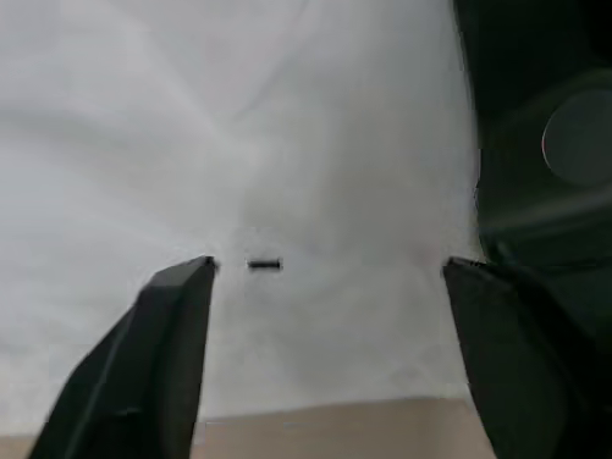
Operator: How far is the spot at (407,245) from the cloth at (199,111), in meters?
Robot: 0.090 m.
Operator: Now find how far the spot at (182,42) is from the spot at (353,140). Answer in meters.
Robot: 0.075 m.
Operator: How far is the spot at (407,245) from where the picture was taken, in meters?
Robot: 0.168 m.
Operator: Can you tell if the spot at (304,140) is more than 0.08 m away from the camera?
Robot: Yes.
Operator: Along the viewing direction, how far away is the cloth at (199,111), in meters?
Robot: 0.178 m.
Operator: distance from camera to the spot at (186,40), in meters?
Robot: 0.181 m.
